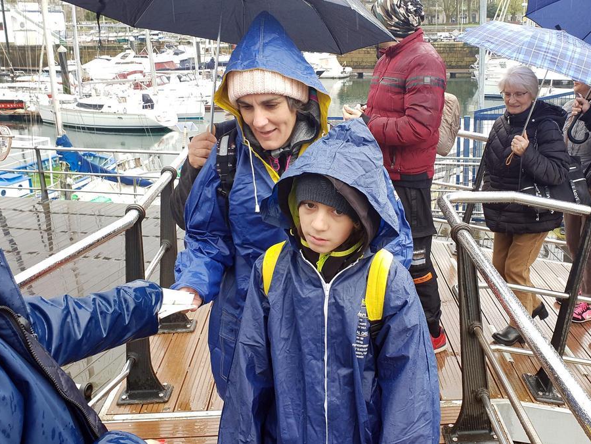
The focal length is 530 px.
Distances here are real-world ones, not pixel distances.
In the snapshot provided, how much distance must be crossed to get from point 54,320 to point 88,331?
0.11 metres

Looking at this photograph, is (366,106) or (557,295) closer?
(557,295)

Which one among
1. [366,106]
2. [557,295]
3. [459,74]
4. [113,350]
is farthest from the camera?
[459,74]

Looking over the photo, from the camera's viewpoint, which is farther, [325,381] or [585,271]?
[585,271]

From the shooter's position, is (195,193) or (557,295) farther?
(557,295)

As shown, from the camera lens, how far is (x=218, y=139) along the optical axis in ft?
6.46

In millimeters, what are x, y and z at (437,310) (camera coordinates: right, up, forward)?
(824, -510, 3034)

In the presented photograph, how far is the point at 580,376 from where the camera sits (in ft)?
10.2

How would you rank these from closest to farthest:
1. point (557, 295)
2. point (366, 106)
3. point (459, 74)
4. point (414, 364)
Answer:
1. point (414, 364)
2. point (557, 295)
3. point (366, 106)
4. point (459, 74)

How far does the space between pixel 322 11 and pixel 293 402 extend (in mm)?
1487

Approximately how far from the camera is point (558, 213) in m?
3.13

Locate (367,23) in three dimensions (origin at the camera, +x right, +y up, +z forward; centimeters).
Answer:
(27, 75, 198)

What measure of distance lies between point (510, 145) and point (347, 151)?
6.56ft

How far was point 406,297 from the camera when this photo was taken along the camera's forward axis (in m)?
1.50

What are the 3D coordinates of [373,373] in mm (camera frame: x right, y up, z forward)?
(230, -447, 1550)

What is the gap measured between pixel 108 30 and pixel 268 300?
24774mm

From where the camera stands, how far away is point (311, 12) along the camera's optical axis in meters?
2.16

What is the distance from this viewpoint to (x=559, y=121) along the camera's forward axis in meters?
3.01

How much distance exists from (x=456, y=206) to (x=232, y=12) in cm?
483

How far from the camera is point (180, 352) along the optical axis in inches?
127

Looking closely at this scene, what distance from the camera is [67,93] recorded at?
91.9 ft

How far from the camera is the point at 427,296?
296 centimetres

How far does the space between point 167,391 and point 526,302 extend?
2.19 meters
